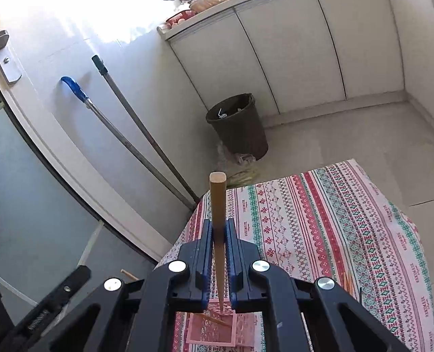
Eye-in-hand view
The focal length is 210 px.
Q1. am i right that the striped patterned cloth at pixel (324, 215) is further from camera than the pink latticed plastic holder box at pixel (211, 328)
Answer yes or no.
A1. yes

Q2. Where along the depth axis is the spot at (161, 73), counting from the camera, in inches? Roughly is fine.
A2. 35in

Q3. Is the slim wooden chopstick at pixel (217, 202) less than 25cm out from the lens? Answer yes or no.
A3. yes

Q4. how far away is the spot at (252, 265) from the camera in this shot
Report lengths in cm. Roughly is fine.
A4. 8cm

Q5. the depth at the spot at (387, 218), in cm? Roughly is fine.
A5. 30cm

